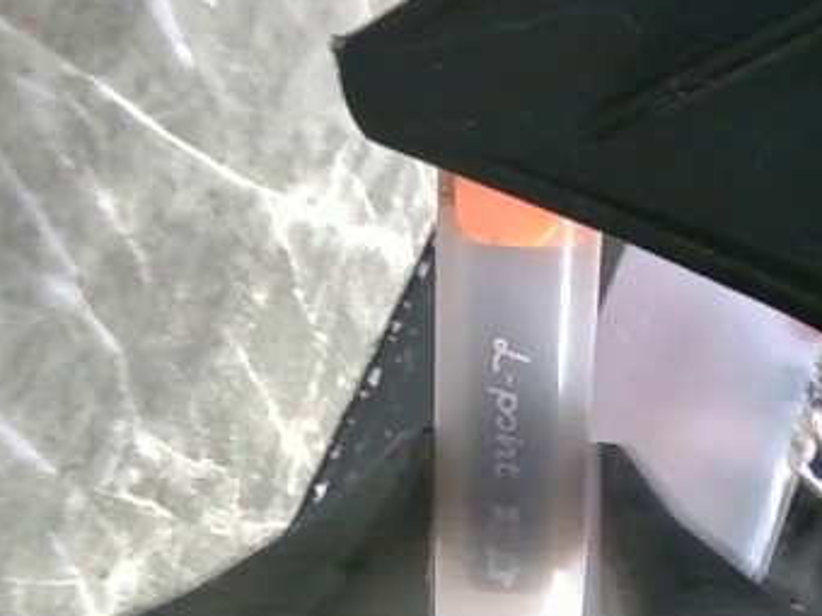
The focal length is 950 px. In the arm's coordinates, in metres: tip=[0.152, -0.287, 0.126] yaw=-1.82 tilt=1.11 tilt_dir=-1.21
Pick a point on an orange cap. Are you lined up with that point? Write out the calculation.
Orange cap: pixel (496, 221)
Where the gripper would land if it went straight down: (78, 332)
Gap right in the picture ≈ -0.015 m (measured parallel to the ground, though from here the point appears right of the landing spot)
Gap up in the picture ≈ 0.042 m
Picture right, in the arm's axes = (cos(yaw), sin(yaw)) = (cos(-1.82), sin(-1.82)) = (-0.247, -0.969)
Picture up, in the arm's axes = (-sin(yaw), cos(yaw)) = (0.969, -0.247)
Move = gap right * picture right + gap up * picture up = -0.015 * (-0.247, -0.969) + 0.042 * (0.969, -0.247) = (0.044, 0.004) m
Goal = tip + move = (0.152, -0.287) + (0.044, 0.004) = (0.196, -0.283) m
Length of the move = sqrt(0.044^2 + 0.004^2) = 0.044 m
Lined up (within 0.02 m)? 0.044 >= 0.02, so no
